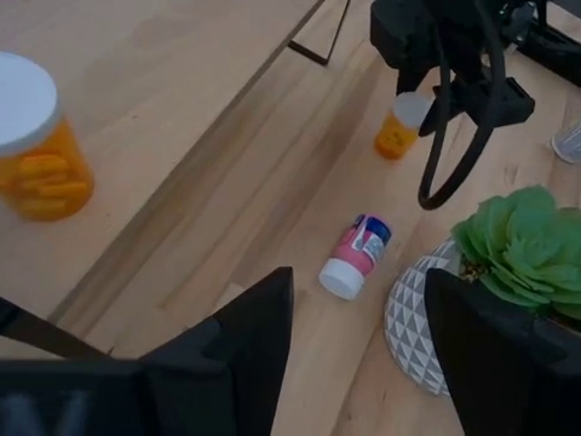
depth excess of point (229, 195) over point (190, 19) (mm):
114
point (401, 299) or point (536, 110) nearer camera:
point (401, 299)
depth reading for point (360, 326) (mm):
355
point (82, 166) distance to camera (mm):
192
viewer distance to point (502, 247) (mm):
242
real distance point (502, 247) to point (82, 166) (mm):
244
